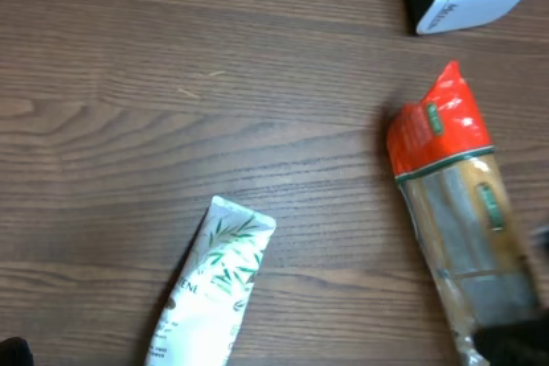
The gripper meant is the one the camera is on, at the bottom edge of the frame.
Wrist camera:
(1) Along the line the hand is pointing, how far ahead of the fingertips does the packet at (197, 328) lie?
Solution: 15.6 cm
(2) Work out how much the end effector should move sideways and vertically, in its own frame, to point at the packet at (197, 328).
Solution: 3.9 cm left, 12.7 cm down
